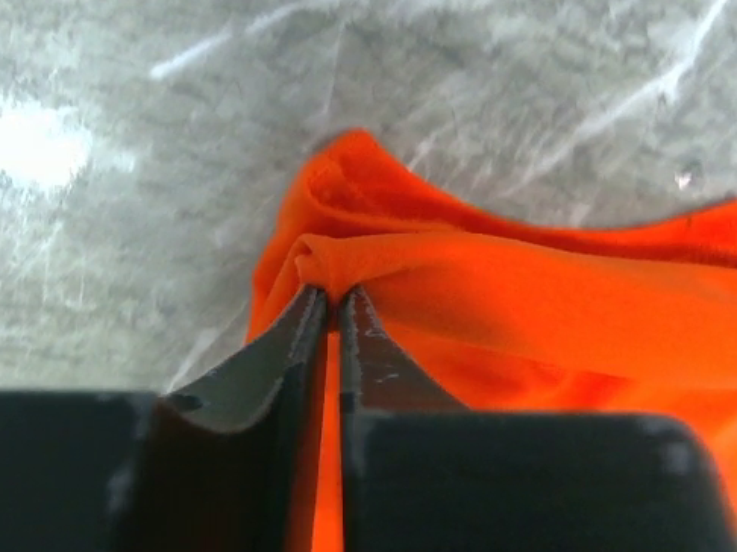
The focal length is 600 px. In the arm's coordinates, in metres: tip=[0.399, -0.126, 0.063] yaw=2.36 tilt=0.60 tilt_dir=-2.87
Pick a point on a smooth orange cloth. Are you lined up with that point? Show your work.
Smooth orange cloth: pixel (702, 319)
Where the gripper would land if lowered vertically: (301, 238)
Error right in the image ≈ 0.138 m
Error up in the image ≈ -0.037 m
Image right, in the arm's axes = (cos(yaw), sin(yaw)) = (cos(2.36), sin(2.36)) = (-0.710, 0.704)
Image up, in the arm's axes = (-sin(yaw), cos(yaw)) = (-0.704, -0.710)
Move = error right × image right + error up × image up = 0.138 × (-0.710, 0.704) + (-0.037) × (-0.704, -0.710) = (-0.072, 0.123) m
Goal = tip + move = (0.399, -0.126) + (-0.072, 0.123) = (0.327, -0.003) m
Length of the move = √((-0.072)² + 0.123²) = 0.143 m
Lined up (within 0.02 m)? 0.143 ≥ 0.02, so no
